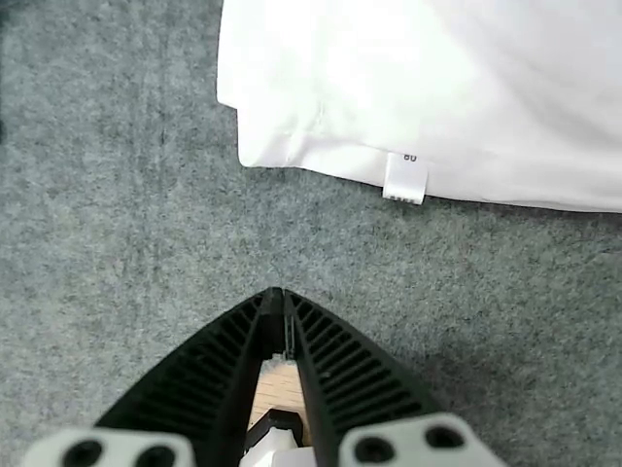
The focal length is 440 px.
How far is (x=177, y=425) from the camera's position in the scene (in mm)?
80

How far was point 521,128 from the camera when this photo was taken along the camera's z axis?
16.1cm

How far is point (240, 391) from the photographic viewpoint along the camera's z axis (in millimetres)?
96

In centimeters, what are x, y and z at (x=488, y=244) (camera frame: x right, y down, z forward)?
(7.6, 0.6, 17.9)

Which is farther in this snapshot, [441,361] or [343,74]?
[441,361]

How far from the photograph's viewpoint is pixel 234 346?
0.105 m

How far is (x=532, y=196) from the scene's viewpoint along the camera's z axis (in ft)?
0.551

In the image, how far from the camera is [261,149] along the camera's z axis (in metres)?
0.166

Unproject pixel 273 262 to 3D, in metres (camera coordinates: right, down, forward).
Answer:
(-0.011, 0.014, 0.182)

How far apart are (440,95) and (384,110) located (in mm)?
20

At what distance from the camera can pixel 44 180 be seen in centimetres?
17.5

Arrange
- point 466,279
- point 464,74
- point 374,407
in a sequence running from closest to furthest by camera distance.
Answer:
point 374,407 → point 464,74 → point 466,279

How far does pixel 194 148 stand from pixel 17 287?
0.099 metres

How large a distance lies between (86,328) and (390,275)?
0.439 feet

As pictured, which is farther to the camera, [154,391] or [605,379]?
[605,379]

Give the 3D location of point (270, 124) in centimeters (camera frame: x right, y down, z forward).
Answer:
(-1.1, -3.9, 16.5)

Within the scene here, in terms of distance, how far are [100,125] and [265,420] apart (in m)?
0.148

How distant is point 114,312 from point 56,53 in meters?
0.104

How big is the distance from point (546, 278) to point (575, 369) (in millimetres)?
47

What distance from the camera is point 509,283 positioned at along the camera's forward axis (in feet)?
0.602

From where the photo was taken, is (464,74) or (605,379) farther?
(605,379)

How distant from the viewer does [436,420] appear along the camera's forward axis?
7.5cm

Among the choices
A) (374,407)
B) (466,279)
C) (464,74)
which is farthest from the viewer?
(466,279)
